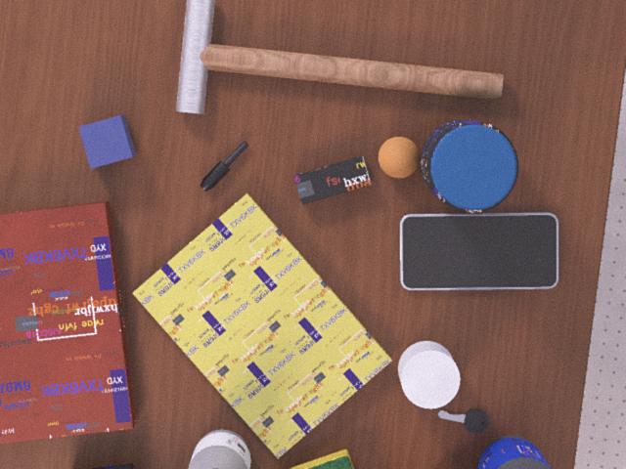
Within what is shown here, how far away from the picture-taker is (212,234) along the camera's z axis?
1.872 m

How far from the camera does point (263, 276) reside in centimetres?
187.5

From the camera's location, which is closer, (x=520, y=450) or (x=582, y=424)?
(x=520, y=450)

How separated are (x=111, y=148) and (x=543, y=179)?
0.416 meters

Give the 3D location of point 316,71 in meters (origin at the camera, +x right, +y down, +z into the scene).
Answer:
(0.003, -0.155, 1.852)

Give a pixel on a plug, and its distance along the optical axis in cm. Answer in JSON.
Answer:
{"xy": [221, 169], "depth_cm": 187.0}

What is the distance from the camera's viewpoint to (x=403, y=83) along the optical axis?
1.854 metres

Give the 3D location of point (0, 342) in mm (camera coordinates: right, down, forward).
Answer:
(-299, 103, 1861)

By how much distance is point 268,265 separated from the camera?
1874 millimetres

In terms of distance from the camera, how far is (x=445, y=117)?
74.00 inches

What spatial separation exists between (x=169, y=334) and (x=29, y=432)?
0.535 ft

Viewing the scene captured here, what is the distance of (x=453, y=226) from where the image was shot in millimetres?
1879

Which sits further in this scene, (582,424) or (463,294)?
(582,424)

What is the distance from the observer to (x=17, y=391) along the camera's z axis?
6.117 ft

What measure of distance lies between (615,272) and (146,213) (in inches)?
35.65

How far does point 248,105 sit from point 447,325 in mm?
289

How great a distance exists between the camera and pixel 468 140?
1745 mm

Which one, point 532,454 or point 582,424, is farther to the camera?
point 582,424

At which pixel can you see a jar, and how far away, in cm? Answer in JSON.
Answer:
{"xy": [469, 165], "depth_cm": 174.7}
